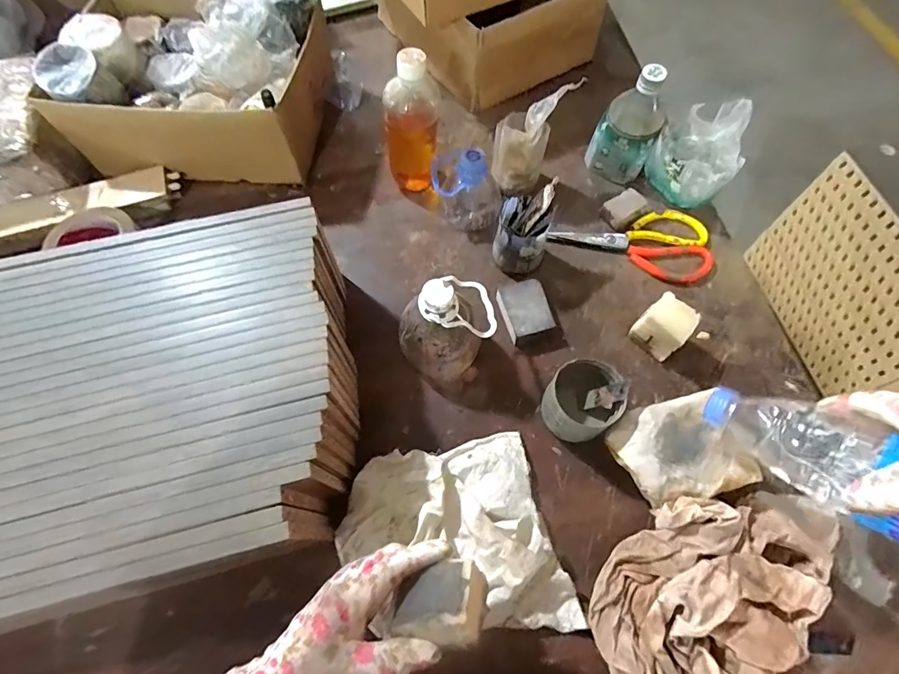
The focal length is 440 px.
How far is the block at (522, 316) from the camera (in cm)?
53.6
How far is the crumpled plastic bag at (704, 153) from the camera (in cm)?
58.0
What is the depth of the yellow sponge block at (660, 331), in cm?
50.5
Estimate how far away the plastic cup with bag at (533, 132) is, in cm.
59.0
